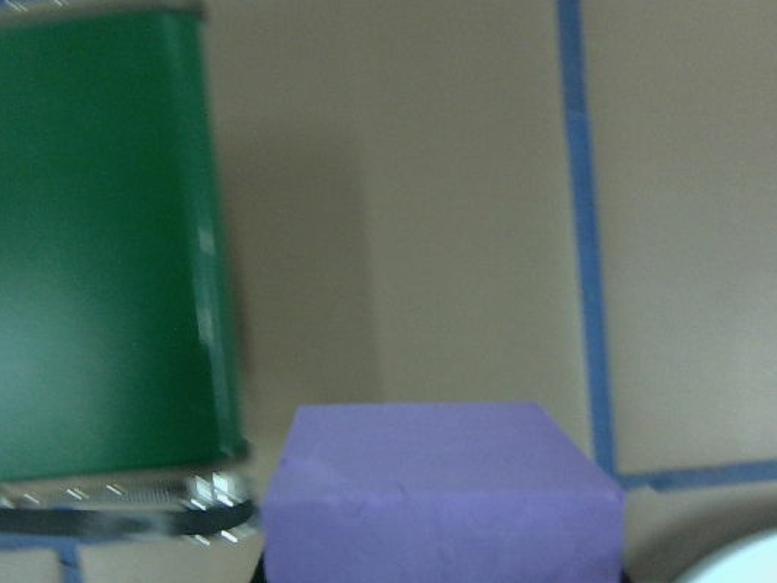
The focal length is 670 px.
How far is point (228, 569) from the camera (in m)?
0.306
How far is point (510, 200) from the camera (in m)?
0.290
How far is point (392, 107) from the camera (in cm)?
28.7
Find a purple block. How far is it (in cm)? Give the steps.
Pixel: (442, 523)
Edges: (264, 529), (623, 529)
Apparent size = 623 - 264 = 359 px
Actual size ≈ 6.1 cm
Distance = focal length × actual size / apparent size = 670 × 6.1 / 359 = 11.4 cm
